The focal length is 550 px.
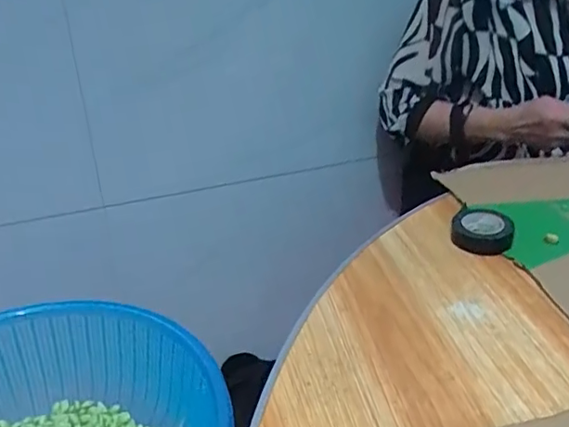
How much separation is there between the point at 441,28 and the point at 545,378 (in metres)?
0.665

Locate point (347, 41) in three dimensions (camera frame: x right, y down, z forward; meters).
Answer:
(0.139, -0.380, 1.223)

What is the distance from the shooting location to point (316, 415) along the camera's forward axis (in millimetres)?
391

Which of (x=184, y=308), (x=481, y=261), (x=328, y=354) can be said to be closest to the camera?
(x=328, y=354)

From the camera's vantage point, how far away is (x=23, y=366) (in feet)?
2.205

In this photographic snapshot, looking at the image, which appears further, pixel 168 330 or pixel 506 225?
pixel 168 330

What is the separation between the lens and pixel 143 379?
68.9cm

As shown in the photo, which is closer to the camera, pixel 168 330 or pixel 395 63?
pixel 168 330

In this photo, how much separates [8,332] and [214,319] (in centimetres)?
57.3

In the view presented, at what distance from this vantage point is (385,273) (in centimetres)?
52.3

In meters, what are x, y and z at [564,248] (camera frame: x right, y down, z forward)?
(0.283, 0.035, 0.560)

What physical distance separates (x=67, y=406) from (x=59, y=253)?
39.1 centimetres

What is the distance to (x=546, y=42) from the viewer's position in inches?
34.71

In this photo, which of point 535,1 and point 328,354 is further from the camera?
point 535,1

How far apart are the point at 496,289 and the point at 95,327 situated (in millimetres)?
459

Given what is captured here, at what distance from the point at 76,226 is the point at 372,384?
71.4cm

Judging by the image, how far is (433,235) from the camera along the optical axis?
1.941 feet

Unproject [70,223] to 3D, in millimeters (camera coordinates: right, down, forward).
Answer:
(-366, 17, 948)

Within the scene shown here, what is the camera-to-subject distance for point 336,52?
124.1 centimetres

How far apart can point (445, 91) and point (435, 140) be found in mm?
87

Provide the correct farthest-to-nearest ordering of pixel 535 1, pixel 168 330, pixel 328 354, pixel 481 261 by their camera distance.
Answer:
pixel 535 1 → pixel 168 330 → pixel 481 261 → pixel 328 354

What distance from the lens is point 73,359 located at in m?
0.686

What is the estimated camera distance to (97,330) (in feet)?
2.210
